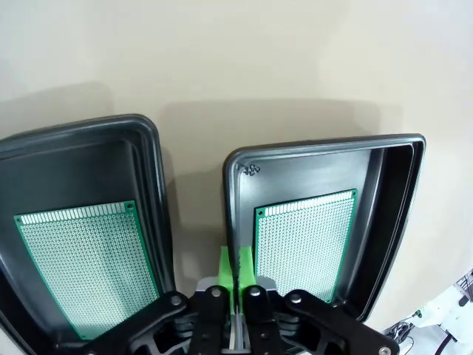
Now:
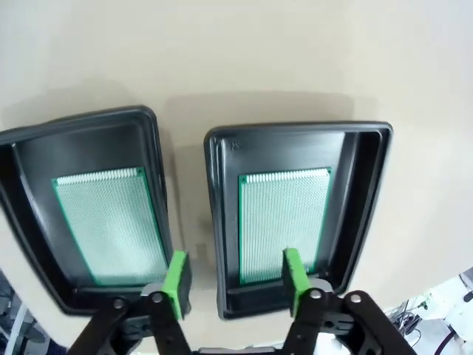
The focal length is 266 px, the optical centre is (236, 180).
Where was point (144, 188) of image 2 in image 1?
[135, 227]
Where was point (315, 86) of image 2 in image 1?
[343, 96]
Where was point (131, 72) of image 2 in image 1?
[119, 72]
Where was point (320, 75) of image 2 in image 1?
[349, 83]
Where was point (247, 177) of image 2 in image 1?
[266, 209]
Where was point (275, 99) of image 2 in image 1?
[300, 110]
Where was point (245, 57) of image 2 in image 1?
[268, 56]
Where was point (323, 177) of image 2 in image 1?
[347, 201]
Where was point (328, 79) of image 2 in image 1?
[357, 88]
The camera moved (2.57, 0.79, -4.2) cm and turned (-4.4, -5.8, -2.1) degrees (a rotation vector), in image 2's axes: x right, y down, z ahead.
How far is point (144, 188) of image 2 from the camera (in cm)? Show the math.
Same point in image 1: (135, 227)
Lens distortion: too large to triangulate
Estimated depth ≈ 19.2 cm
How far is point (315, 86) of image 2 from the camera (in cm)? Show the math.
Same point in image 1: (343, 96)
Lens distortion: too large to triangulate
Estimated depth ≈ 18.1 cm
